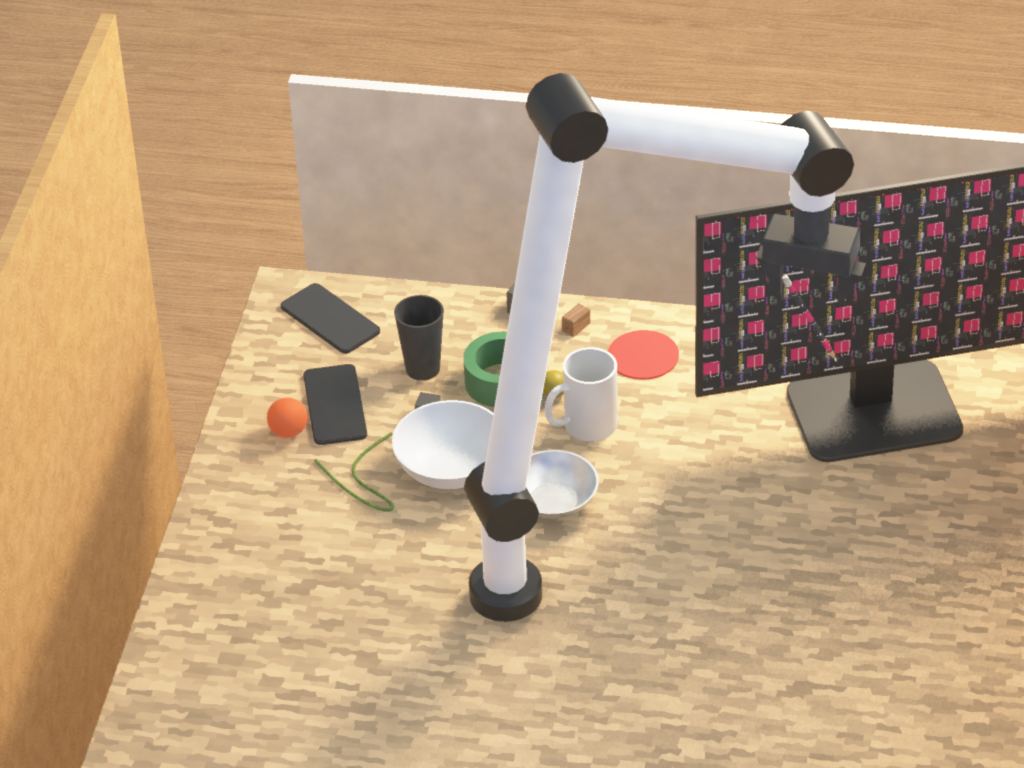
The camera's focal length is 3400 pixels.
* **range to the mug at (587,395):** 466 centimeters
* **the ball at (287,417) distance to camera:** 471 centimeters
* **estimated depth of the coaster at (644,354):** 485 centimeters
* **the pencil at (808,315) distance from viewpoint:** 437 centimeters
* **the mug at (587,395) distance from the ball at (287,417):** 42 centimeters
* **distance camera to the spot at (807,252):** 427 centimeters
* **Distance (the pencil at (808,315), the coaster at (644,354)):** 51 centimeters
